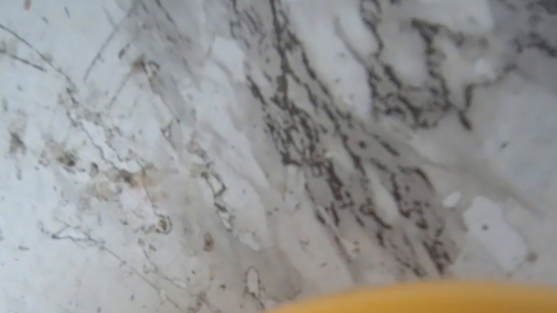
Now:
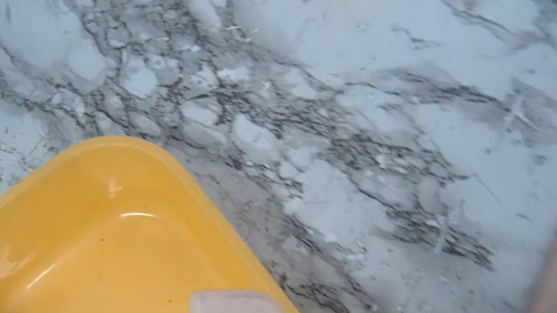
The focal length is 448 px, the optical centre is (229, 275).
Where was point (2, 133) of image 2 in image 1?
[18, 10]
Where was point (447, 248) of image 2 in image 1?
out of view
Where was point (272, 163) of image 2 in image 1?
out of view
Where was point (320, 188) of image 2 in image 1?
out of view
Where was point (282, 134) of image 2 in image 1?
out of view
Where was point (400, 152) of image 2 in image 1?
out of view
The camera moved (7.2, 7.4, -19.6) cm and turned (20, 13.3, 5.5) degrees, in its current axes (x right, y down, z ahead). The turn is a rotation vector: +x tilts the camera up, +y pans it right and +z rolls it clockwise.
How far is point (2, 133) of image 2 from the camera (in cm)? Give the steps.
Match in image 1: (18, 10)
Lens distortion: small, but non-square pixels can throw off triangulation
Depth ≈ 30.8 cm
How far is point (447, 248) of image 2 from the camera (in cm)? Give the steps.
Match in image 1: out of view, so can't triangulate
Depth ≈ 27.5 cm
